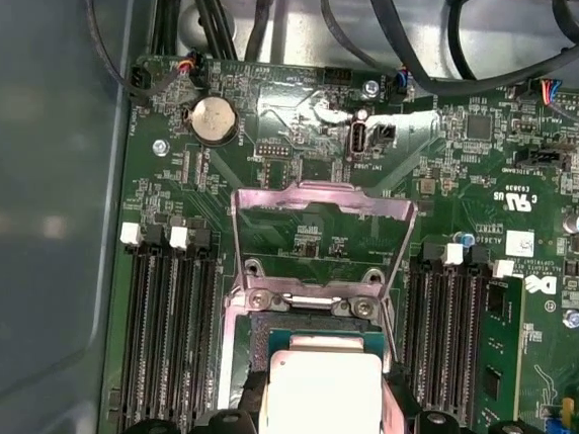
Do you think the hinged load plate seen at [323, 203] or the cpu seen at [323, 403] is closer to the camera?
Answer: the cpu
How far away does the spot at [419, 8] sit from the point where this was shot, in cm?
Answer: 20.4 centimetres
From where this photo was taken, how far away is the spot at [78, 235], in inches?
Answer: 6.3 inches
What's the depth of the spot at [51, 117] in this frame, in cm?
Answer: 13.7 centimetres
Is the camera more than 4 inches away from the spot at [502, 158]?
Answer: yes
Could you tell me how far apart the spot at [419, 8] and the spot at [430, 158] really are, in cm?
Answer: 8.2 centimetres
